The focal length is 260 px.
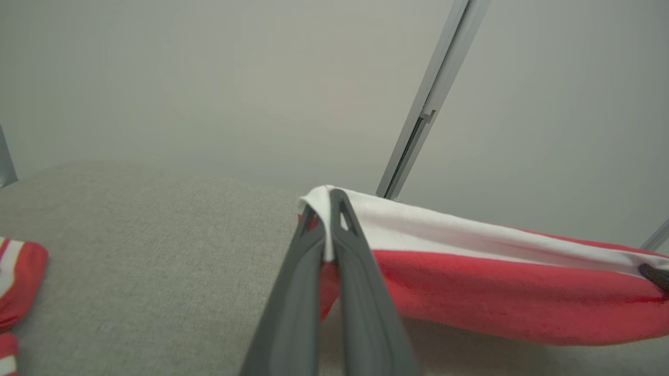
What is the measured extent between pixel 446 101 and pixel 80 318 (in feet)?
2.324

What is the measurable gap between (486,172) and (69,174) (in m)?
0.874

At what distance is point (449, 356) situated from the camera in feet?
0.693

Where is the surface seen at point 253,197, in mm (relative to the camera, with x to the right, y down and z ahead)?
(-109, 24, 352)

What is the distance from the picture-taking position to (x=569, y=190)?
30.16 inches

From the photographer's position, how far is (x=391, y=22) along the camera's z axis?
53.0 cm

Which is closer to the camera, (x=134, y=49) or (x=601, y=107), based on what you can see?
(x=134, y=49)

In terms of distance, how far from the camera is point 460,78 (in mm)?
602

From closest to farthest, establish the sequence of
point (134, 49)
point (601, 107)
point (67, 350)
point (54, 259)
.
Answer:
point (67, 350) < point (54, 259) < point (134, 49) < point (601, 107)

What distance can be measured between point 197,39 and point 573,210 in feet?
3.820

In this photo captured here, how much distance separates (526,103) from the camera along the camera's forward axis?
2.087ft

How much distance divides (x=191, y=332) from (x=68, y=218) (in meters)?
0.187

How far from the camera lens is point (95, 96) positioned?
552 millimetres

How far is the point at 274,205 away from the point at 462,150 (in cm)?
56.2

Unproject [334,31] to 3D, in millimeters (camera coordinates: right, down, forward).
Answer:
(2, -311, 530)

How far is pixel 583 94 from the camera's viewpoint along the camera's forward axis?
63.1cm

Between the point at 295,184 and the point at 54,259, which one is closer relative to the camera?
the point at 54,259

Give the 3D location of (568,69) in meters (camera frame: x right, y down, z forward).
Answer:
(0.579, -0.273, 0.601)

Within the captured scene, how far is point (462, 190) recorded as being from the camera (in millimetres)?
750

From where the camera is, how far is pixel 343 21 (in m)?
0.522

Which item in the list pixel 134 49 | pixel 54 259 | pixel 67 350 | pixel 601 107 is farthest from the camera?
pixel 601 107

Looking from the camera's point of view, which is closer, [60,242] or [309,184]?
[60,242]

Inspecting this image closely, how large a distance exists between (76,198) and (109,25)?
43.0 cm
